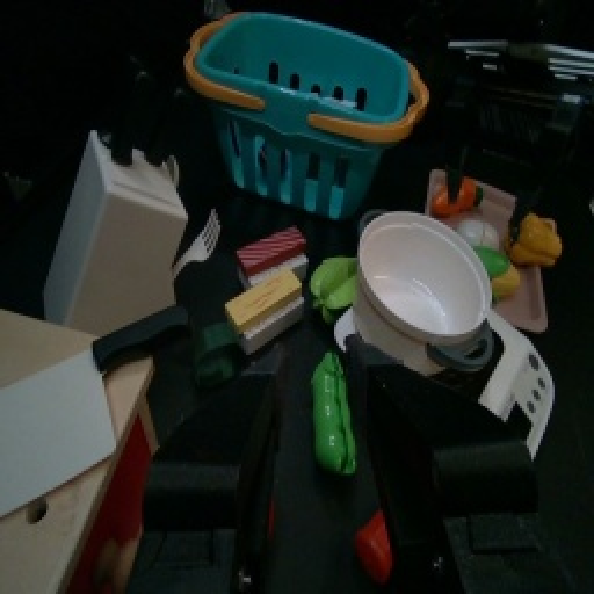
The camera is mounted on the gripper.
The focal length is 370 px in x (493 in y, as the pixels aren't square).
Operator: Estimate the distance between the camera and the spot at <421, 138>.
Robot: roughly 625mm
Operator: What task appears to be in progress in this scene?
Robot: Picking up a green toy pea pod
Operator: The green pea pod at pixel <330, 416> or the spot at <474, 497>, farther from camera?
Robot: the green pea pod at pixel <330, 416>
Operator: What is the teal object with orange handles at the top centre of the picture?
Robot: It is a plastic toy shopping basket.
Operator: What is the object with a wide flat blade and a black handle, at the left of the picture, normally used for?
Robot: Chopping food
Operator: I want the one farther from the camera, the spot at <242, 219> or the spot at <182, 293>.
Robot: the spot at <242, 219>
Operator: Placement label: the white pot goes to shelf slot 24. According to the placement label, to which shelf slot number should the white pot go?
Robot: Slot 24
